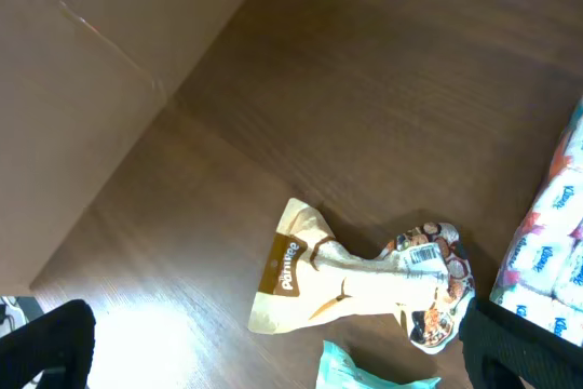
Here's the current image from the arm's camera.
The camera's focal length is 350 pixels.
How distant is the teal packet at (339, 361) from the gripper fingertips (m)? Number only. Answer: 0.282
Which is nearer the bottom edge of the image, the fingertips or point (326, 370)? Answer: point (326, 370)
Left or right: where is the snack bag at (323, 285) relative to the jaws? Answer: right
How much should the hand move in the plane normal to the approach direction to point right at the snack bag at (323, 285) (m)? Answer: 0.034 right and 0.169 down
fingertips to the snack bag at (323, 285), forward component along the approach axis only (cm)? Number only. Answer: 21.2
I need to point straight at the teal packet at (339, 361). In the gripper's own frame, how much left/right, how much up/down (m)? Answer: 0.048 right and 0.224 down
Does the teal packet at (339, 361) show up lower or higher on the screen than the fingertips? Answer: lower
